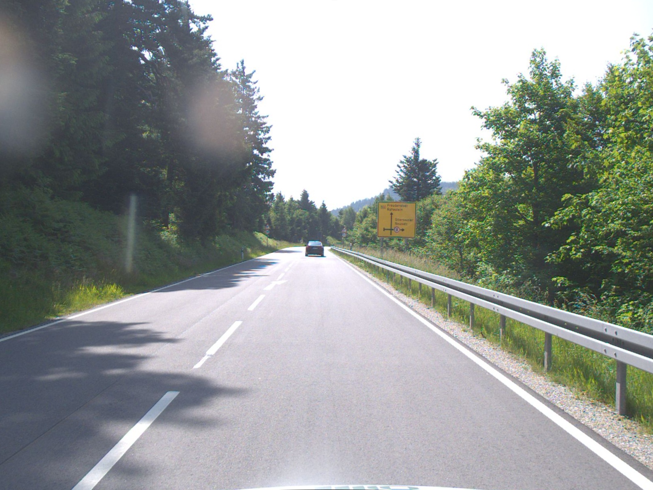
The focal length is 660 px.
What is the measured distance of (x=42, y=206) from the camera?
860 inches

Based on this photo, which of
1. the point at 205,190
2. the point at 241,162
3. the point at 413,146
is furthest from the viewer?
the point at 413,146

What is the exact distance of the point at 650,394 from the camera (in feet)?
20.0

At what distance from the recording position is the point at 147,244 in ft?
103

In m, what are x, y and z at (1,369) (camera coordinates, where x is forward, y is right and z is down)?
(8.05, -3.94, 1.44)

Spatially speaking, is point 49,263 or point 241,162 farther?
point 241,162

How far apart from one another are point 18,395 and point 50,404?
599 mm

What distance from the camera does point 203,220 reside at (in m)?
49.0

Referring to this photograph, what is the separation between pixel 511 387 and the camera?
6.94 meters

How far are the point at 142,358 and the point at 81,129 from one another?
939 inches

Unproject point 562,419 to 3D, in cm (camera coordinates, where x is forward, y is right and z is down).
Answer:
(575, 207, 145)

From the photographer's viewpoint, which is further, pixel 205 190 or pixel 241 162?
pixel 241 162

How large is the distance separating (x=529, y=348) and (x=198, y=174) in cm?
3737

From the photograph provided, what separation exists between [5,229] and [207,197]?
26222 mm

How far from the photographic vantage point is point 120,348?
940cm

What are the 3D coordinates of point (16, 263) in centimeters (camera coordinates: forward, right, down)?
(1865, -872, 49)

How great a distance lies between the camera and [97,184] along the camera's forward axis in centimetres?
3677

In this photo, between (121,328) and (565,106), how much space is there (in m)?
20.5

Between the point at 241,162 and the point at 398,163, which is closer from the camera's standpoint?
the point at 241,162

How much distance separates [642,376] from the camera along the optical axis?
6547mm

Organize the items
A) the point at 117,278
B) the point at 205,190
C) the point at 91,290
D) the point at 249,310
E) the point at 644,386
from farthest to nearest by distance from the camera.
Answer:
the point at 205,190 → the point at 117,278 → the point at 91,290 → the point at 249,310 → the point at 644,386

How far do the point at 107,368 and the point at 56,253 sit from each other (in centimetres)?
1388

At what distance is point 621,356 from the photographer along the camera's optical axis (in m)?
6.14
